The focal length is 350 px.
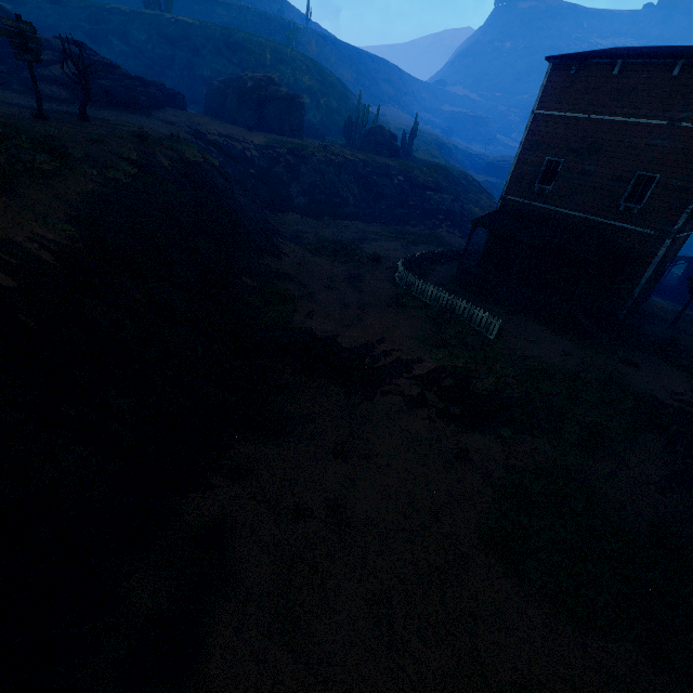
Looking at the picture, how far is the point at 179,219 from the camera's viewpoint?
13.6 meters

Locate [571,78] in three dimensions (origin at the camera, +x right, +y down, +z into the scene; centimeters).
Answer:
(1048, -1250, 1616)

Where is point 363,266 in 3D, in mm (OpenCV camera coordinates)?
(1033, -4899, 21328)

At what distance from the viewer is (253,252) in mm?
17375

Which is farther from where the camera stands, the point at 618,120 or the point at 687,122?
the point at 618,120

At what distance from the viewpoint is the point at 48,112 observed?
18.3 metres

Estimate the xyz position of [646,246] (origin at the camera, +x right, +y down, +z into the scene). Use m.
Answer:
(13.54, -4.51, 15.61)

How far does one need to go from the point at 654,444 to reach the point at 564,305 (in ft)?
24.2

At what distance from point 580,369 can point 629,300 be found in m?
4.96

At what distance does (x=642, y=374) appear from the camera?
1473cm

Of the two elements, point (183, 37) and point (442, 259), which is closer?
point (442, 259)

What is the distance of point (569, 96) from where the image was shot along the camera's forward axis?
53.7 ft

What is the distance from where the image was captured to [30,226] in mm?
8711

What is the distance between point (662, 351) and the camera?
16.5m

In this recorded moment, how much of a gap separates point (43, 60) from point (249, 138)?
1427cm

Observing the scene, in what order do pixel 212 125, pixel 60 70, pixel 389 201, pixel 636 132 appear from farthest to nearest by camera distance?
pixel 389 201 > pixel 212 125 > pixel 60 70 > pixel 636 132

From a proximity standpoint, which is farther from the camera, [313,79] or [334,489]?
[313,79]

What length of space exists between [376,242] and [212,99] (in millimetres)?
29015

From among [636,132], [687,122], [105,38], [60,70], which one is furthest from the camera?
[105,38]

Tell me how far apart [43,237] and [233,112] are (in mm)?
38232

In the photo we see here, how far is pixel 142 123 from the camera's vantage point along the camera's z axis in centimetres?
2294

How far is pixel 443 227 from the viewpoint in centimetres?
3406

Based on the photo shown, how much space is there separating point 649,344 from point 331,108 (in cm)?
5964
